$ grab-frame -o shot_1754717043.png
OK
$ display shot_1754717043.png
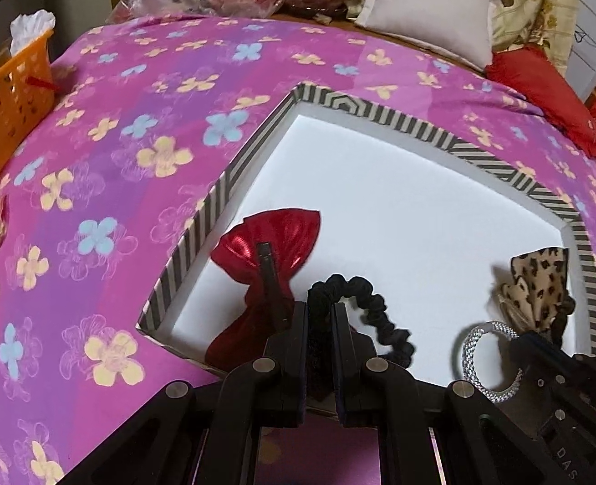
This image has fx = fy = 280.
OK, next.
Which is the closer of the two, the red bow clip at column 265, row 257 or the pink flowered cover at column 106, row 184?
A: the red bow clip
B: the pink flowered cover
A
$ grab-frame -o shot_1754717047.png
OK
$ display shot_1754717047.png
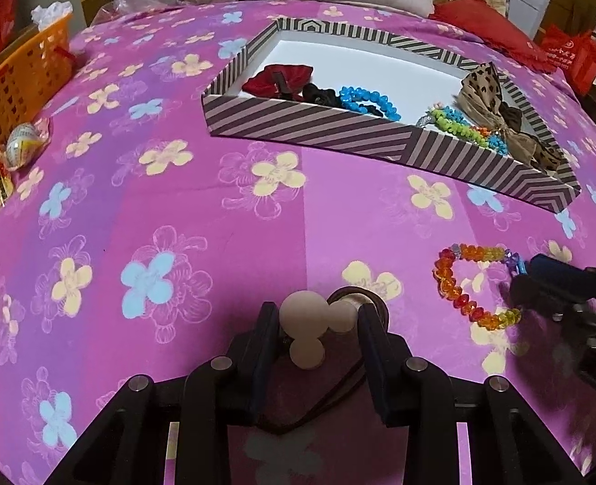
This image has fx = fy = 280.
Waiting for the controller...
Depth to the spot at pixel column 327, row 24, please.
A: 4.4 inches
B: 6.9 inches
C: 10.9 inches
C
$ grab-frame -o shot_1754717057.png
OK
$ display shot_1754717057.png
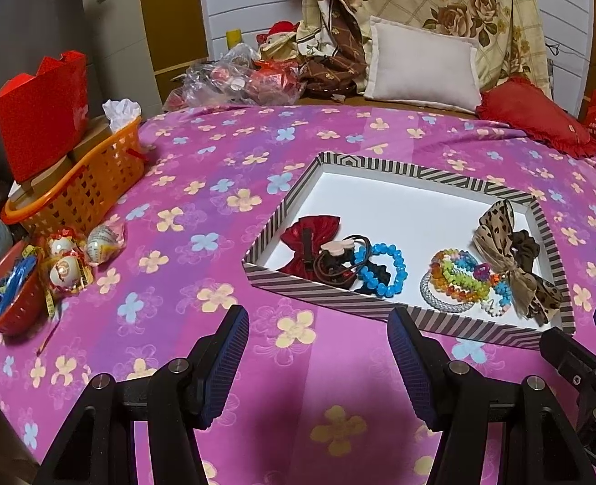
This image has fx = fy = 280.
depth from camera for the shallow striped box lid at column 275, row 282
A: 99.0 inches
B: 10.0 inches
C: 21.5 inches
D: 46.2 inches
B
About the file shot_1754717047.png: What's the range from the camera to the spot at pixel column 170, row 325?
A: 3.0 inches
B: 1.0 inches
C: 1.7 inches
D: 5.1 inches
D
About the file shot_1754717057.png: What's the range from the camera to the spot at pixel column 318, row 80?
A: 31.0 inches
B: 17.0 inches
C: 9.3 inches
A
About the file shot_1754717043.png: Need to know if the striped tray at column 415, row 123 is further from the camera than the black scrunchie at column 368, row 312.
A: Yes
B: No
A
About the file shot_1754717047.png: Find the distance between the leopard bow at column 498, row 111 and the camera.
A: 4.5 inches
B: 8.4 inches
B
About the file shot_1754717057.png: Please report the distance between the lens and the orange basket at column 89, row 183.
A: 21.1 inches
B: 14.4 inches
B
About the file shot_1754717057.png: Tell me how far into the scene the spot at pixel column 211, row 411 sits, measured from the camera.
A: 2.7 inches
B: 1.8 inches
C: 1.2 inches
A
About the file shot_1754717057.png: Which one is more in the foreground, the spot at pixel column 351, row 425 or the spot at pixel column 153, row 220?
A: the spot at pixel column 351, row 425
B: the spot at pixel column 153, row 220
A
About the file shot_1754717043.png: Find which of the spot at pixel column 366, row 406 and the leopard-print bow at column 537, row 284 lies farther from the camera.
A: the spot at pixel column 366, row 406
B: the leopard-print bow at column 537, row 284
B
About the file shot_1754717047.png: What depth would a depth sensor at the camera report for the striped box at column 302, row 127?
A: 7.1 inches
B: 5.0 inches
A
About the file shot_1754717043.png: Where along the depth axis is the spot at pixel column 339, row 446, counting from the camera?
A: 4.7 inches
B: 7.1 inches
A
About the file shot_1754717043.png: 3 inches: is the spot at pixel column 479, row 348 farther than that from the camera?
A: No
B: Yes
B
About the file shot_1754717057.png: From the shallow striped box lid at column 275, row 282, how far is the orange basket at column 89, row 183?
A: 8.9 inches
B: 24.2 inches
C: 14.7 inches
C
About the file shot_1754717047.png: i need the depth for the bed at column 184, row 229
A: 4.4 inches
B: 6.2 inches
B
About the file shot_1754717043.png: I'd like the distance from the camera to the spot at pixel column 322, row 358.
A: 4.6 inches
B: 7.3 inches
A
